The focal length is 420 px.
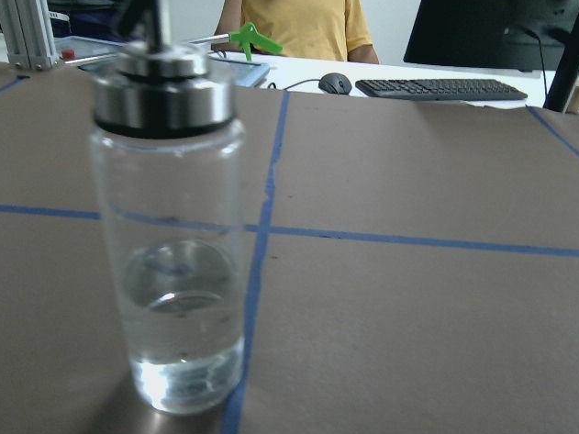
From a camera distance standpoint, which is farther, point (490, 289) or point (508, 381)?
point (490, 289)

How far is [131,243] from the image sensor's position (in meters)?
0.18

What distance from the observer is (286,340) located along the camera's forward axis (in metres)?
0.26

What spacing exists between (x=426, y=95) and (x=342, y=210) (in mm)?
753

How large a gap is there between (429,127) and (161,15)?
1.703 ft

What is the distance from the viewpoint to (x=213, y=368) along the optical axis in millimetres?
214

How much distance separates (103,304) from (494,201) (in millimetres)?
377

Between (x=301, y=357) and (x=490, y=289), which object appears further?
(x=490, y=289)

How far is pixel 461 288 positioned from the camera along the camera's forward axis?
31.9cm

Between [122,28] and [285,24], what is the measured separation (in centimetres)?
144.2

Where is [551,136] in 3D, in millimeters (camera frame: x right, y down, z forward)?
(384, -118, 618)

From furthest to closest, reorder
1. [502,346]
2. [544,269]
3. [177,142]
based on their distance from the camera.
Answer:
[544,269] → [502,346] → [177,142]

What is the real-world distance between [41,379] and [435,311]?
246 mm

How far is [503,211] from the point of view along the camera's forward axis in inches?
16.57

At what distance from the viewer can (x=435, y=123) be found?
2.042 feet

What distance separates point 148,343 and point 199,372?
1.17 inches

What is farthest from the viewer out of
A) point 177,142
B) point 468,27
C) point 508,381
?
point 468,27

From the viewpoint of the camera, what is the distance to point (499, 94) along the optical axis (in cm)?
109.8

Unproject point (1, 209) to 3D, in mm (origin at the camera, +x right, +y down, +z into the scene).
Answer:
(-243, -6, 357)

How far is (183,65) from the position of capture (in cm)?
14.6

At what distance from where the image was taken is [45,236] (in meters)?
0.33

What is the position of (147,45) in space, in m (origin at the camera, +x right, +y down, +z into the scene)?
(-0.050, -0.060, 0.148)

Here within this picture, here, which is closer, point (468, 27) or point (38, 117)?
point (38, 117)
